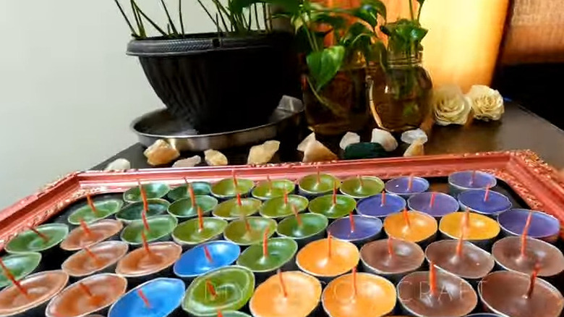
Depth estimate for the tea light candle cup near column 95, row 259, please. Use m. The tea light candle cup near column 95, row 259 appears at a camera distance of 0.393 m.
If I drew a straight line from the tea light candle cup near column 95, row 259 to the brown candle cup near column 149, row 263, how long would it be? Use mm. The estimated distance from the brown candle cup near column 149, row 263 to the tea light candle cup near column 95, row 259 is 33 mm.
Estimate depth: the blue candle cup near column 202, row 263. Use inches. In camera coordinates, the blue candle cup near column 202, row 263 has a depth of 15.1 in.
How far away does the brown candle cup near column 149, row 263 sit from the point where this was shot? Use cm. From the lens, the brown candle cup near column 149, row 263 is about 38.6 cm away.
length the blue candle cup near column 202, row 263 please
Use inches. Physically, the blue candle cup near column 202, row 263 is about 1.5 in in length.
